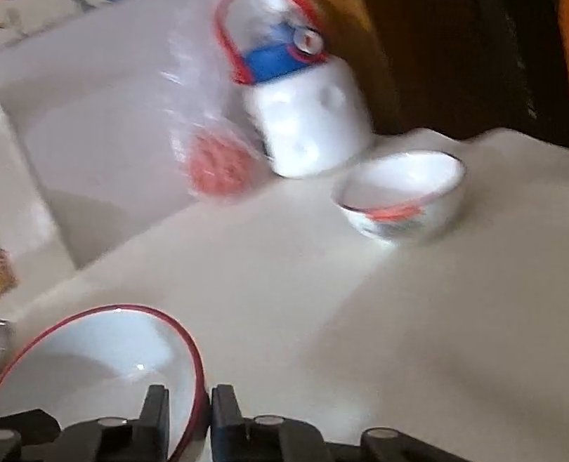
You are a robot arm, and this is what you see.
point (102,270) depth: 48 cm
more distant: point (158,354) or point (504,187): point (504,187)
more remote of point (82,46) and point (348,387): point (82,46)
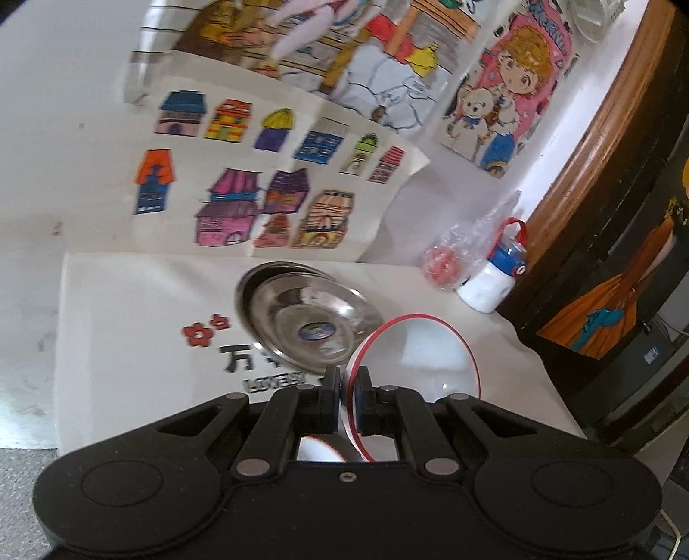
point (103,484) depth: 4 cm
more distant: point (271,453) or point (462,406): point (462,406)
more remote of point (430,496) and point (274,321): point (274,321)
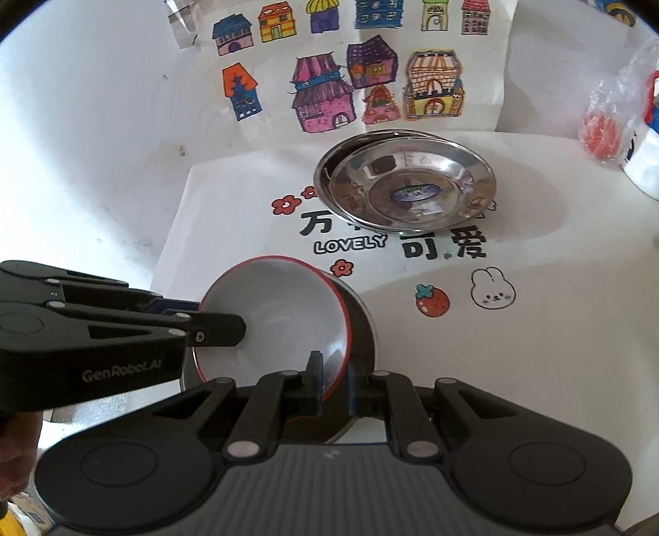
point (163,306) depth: 15 cm
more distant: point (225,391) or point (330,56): point (330,56)
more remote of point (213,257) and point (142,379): point (213,257)
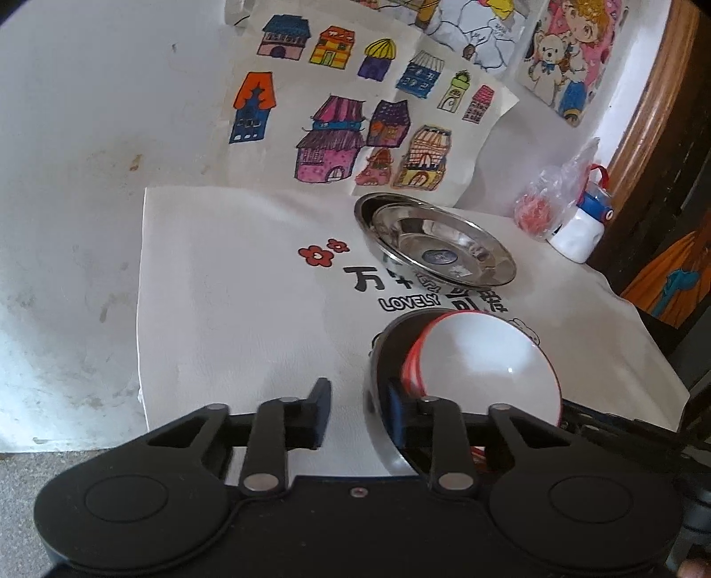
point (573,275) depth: 50 cm
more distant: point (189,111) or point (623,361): point (623,361)
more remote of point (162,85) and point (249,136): point (249,136)
